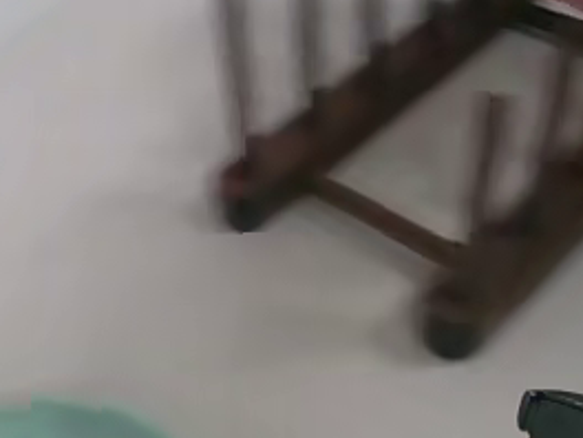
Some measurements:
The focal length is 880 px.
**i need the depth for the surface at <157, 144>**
37.2 cm

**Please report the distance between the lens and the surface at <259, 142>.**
33.8 cm

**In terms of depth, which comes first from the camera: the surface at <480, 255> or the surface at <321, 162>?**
the surface at <480, 255>

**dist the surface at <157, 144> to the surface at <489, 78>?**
14.4 cm

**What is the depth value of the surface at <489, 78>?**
39.4 cm

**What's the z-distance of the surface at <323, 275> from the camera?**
31.5 cm

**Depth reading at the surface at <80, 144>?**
37.5 cm

